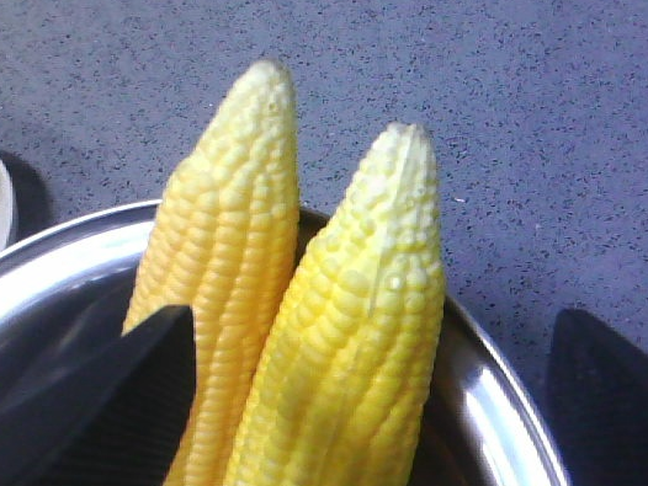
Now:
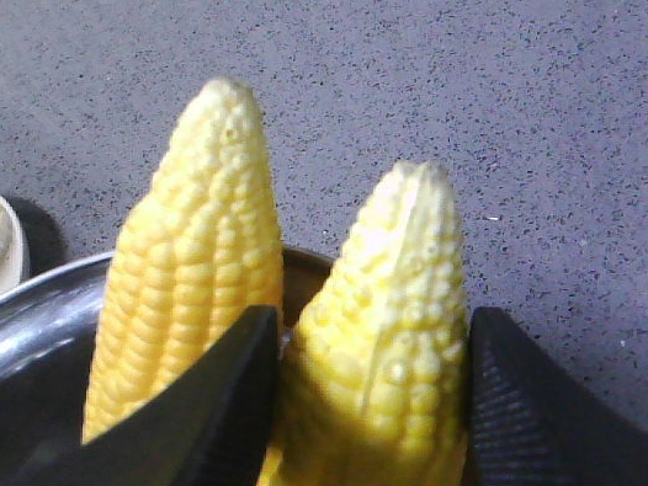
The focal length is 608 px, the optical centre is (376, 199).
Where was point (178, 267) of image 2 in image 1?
[220, 212]
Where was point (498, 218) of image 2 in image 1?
[464, 200]
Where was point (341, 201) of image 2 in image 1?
[323, 175]
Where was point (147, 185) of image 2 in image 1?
[134, 147]
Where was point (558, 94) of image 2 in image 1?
[525, 92]
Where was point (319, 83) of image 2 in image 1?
[306, 63]
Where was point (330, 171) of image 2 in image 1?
[313, 147]
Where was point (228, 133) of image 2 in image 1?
[270, 106]
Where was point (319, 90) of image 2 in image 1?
[305, 70]
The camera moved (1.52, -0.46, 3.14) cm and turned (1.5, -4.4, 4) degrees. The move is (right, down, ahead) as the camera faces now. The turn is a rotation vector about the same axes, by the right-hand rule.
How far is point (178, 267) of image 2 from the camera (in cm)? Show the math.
In image 1: (220, 212)
Lens distortion: small
Corrected for the turn = (220, 212) rotated by (-1.5, 4.4, -4) degrees = (271, 237)
Parallax in x = 271 − 178 = 93 px
Pixels from centre = 271 − 376 = -105 px
Depth = (focal length × move right − pixels from centre × move ahead) / parallax = (608 × 1.52 − (-105) × 3.14) / 93 = (924.16 − (-329.7)) / 93 = 1253.86 / 93 = 13.5 cm
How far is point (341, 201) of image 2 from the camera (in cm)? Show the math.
In image 1: (323, 175)
Lens distortion: small
Corrected for the turn = (323, 175) rotated by (-1.5, 4.4, -4) degrees = (369, 193)
Parallax in x = 369 − 341 = 28 px
Pixels from centre = 369 − 376 = -7 px
Depth = (focal length × move right − pixels from centre × move ahead) / parallax = (608 × 1.52 − (-7) × 3.14) / 28 = (924.16 − (-21.98)) / 28 = 946.14 / 28 = 33.8 cm
